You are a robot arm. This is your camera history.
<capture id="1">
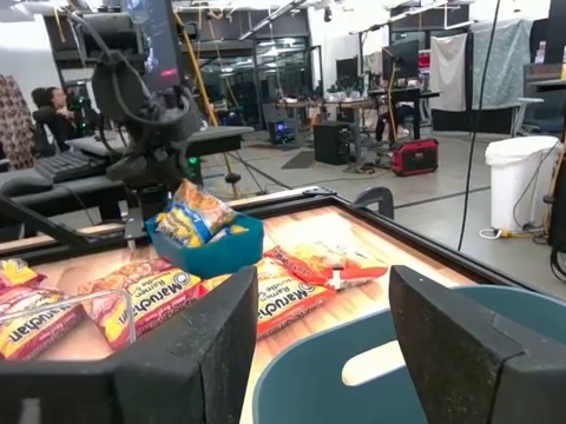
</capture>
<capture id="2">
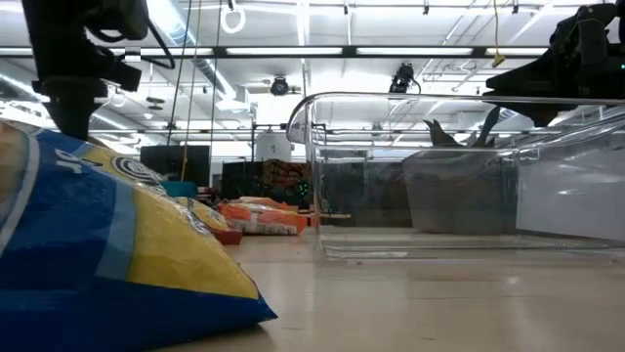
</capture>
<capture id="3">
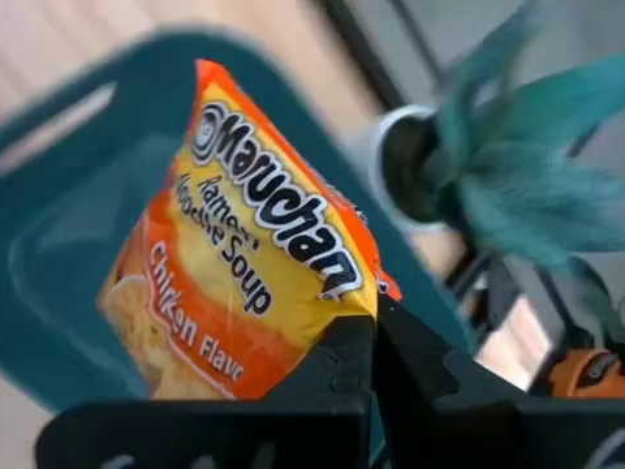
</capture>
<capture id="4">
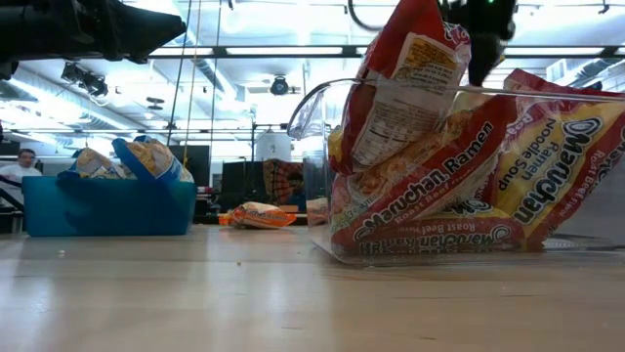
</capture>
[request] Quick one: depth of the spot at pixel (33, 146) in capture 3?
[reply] approx. 26.3 cm
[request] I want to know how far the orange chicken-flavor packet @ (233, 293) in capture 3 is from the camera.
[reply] approx. 11.0 cm
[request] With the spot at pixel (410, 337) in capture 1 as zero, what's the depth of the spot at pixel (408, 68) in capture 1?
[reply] approx. 426.2 cm
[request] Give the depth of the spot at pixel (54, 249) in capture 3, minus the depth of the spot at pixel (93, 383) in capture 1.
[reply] 22.5 cm
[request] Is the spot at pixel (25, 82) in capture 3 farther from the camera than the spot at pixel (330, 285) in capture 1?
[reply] no
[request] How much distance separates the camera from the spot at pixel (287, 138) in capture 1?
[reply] approx. 553.1 cm
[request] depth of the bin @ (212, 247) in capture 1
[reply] approx. 51.7 cm
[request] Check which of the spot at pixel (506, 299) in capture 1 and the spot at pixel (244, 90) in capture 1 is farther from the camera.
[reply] the spot at pixel (244, 90) in capture 1
